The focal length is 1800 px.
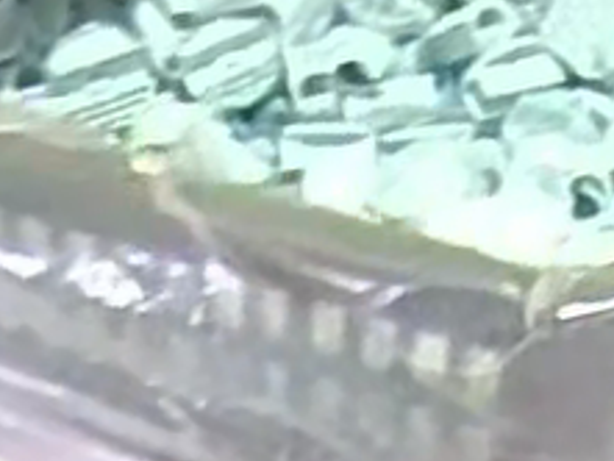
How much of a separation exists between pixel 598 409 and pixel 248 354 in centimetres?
13.1

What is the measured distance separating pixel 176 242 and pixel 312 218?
0.045m

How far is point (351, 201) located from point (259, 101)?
9.7cm

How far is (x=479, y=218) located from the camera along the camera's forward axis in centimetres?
77.9

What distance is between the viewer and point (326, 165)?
84.7 centimetres

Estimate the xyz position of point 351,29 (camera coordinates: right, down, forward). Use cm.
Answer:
(2.2, -10.1, 90.6)

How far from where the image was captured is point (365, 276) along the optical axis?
581 millimetres

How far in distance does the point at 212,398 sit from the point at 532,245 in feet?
0.546

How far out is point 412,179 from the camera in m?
0.822

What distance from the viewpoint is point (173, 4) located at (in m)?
0.890

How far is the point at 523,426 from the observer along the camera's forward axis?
1.980ft

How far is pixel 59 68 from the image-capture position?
86.4 centimetres

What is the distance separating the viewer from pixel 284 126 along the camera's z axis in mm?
886

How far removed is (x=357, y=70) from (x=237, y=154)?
0.099m

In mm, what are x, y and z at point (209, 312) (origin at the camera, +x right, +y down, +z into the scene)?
(-34, 29, 639)

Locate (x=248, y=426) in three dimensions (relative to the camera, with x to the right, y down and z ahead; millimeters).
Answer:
(-22, 73, 668)

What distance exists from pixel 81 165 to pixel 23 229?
6.7cm

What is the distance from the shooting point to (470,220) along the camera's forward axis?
77.5 cm
